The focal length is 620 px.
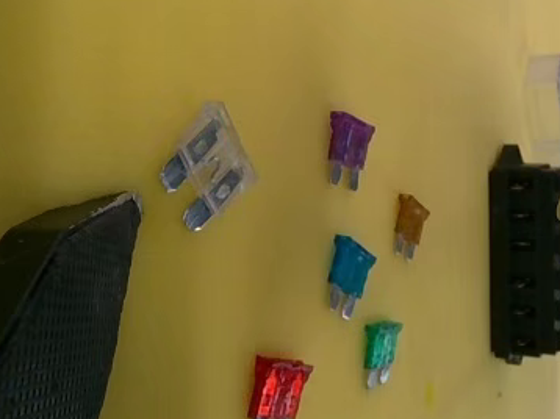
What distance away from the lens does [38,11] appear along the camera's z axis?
0.266 feet

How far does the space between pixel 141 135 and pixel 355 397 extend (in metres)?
0.103

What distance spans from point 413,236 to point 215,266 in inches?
4.02

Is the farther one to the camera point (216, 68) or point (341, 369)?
point (341, 369)

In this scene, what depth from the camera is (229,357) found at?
4.67 inches

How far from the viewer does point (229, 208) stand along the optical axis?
11.7 cm

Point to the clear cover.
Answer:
[548, 105]

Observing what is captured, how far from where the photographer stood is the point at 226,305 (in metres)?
0.117

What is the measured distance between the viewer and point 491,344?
297 millimetres

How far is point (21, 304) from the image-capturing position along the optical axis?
0.209 ft

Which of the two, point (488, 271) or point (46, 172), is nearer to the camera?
point (46, 172)

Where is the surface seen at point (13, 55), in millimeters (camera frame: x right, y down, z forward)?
(-35, -20, 78)

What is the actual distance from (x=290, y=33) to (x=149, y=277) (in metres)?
0.065

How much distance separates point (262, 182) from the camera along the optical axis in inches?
4.97

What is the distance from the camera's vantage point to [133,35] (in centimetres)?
9.6

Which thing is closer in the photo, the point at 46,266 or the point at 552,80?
the point at 46,266

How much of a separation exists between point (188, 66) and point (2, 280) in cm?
5.2

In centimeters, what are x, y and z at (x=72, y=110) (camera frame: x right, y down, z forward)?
(-3.0, -1.4, 8.7)
